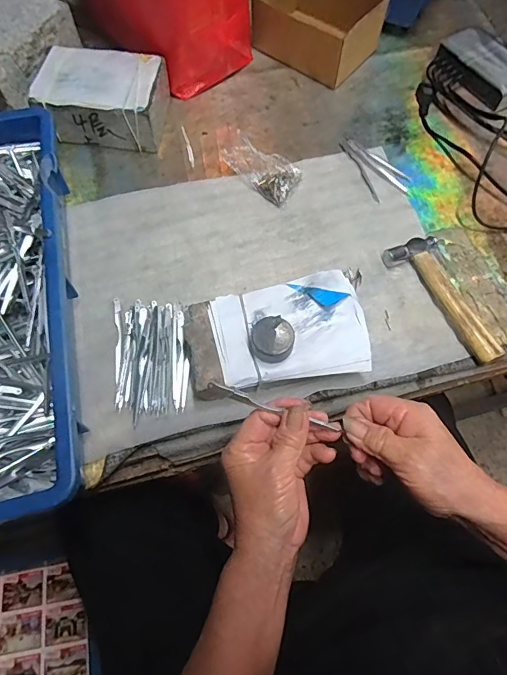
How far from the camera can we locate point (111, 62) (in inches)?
20.59

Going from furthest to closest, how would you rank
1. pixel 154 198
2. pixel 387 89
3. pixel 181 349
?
1. pixel 387 89
2. pixel 154 198
3. pixel 181 349

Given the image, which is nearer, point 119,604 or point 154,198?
point 119,604

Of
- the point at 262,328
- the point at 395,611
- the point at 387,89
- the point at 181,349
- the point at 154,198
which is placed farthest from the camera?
the point at 387,89

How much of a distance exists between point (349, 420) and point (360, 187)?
323 millimetres

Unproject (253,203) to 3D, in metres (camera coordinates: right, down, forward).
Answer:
(0.000, -0.159, 0.519)

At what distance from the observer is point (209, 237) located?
0.500 meters

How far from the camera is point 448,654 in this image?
0.763ft

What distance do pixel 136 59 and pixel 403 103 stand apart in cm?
34.6

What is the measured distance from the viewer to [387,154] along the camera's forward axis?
0.549 m

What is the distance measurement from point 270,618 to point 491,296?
1.255 ft

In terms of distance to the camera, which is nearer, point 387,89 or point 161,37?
point 161,37

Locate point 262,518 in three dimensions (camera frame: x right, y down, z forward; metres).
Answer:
(0.006, 0.121, 0.292)

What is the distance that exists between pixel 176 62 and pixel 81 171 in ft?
0.605

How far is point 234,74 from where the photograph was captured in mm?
603

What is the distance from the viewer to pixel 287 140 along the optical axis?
560 millimetres

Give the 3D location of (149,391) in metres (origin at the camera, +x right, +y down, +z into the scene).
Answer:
(-0.100, 0.052, 0.421)

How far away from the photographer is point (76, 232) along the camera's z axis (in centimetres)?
49.8

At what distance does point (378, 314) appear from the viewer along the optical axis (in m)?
0.463

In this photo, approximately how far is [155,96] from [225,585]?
513 millimetres

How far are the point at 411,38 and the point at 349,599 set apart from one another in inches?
28.45

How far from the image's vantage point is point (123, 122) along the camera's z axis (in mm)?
512

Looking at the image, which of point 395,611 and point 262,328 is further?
point 262,328
